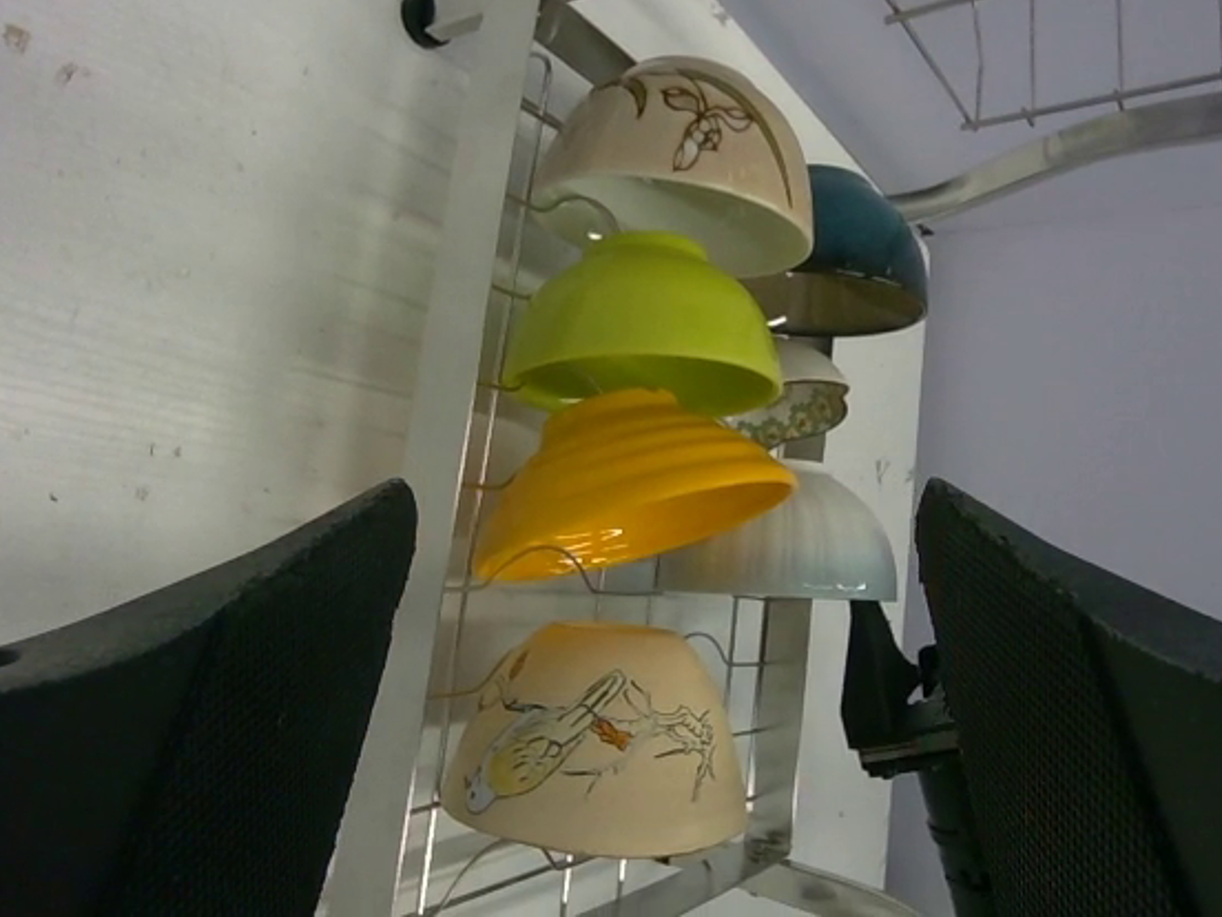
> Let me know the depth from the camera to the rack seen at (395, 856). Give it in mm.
The depth of the rack seen at (395, 856) is 251mm.
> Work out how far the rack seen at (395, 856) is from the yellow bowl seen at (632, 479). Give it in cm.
The rack seen at (395, 856) and the yellow bowl seen at (632, 479) sit about 13.1cm from each other.
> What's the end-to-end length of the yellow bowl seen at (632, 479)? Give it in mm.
The actual length of the yellow bowl seen at (632, 479) is close to 96mm.
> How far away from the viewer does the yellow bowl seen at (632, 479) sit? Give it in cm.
The estimated depth of the yellow bowl seen at (632, 479) from the camera is 28.2cm.
